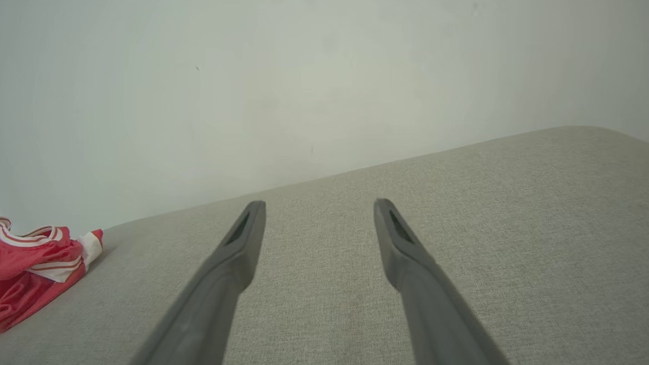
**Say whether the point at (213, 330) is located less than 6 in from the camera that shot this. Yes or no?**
yes

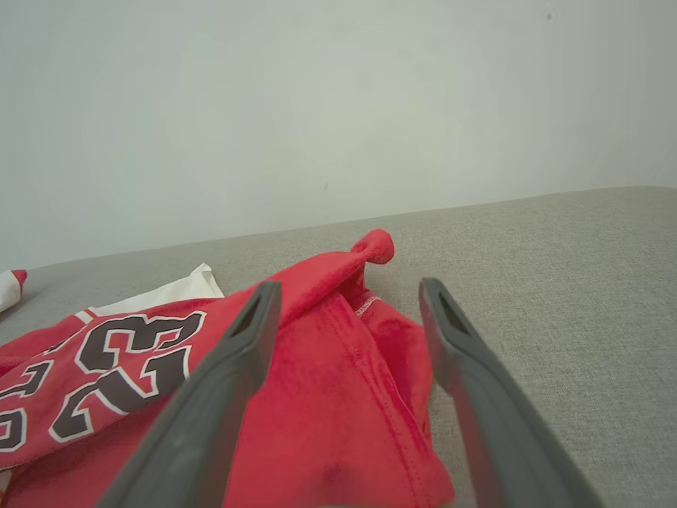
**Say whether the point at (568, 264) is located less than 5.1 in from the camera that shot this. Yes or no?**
no

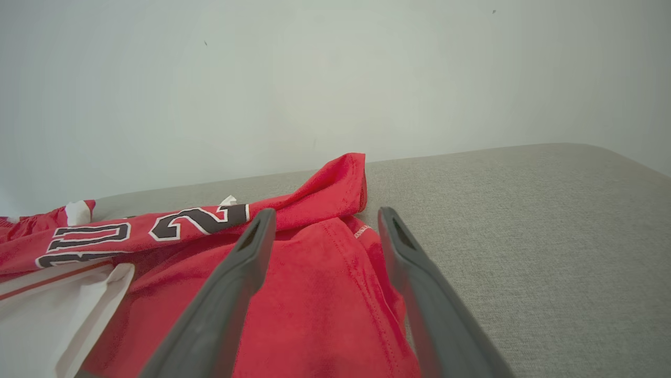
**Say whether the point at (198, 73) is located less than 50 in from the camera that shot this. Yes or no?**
yes

